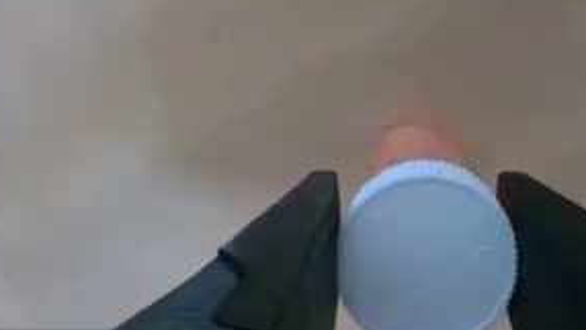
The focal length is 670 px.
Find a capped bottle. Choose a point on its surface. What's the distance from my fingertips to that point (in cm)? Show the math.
Where the fingertips would meet: at (431, 206), depth ≈ 11.0 cm
Capped bottle: at (425, 253), depth ≈ 9.2 cm
Ahead = object depth - fingertip depth = 9.2 - 11.0 = -1.8 cm
Right of the fingertips ≈ -0.2 cm
Down from the fingertips ≈ 0.3 cm
Straight-line distance = sqrt(ahead^2 + right^2 + down^2) = sqrt((-1.8)^2 + (-0.2)^2 + 0.3^2) = 1.8 cm
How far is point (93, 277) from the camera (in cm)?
16.0
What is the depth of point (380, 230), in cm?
9.2
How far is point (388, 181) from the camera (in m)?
0.092
